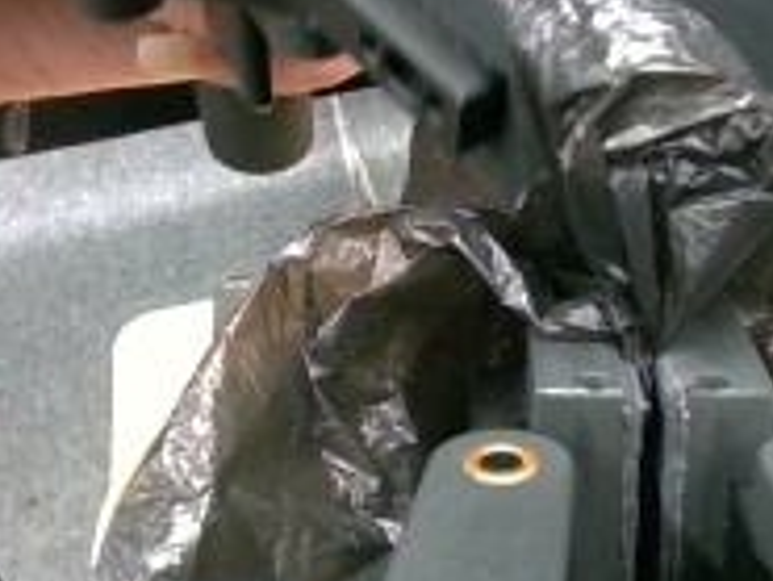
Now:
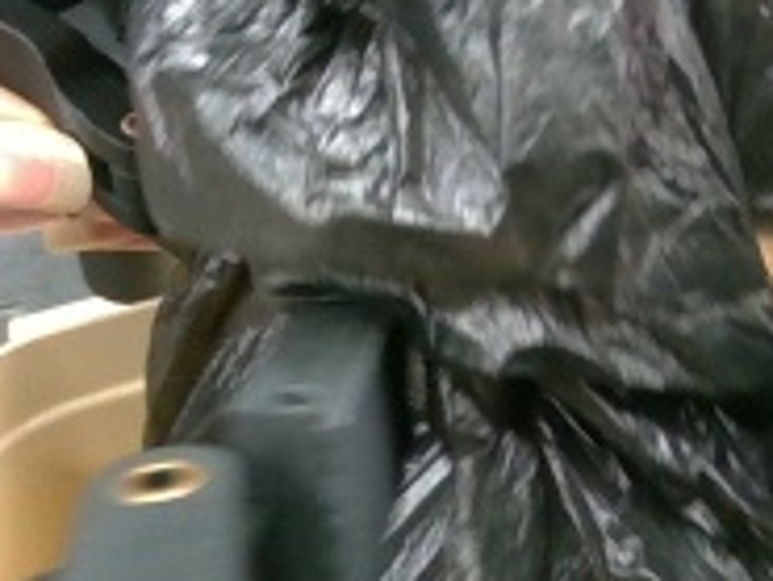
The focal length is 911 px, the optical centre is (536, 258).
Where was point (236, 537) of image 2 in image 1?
on the gripper
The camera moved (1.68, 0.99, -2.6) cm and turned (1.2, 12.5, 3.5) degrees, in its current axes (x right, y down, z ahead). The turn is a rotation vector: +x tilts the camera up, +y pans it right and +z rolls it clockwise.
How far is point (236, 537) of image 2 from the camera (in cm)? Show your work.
Same point in image 1: it moves with the camera, so can't triangulate
Depth by eye ≈ 5.8 cm
